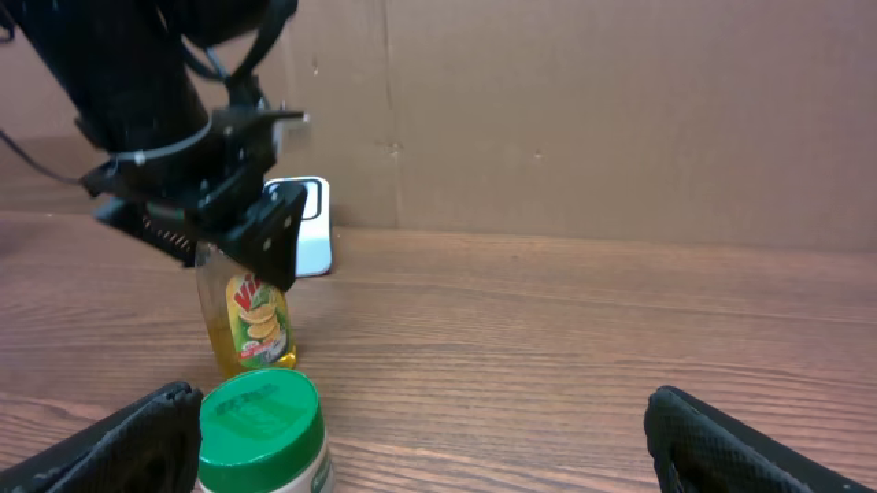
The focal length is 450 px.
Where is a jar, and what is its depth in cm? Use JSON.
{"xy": [244, 310], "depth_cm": 33.0}
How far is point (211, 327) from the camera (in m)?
0.34
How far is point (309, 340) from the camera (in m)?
0.42
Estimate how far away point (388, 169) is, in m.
0.63
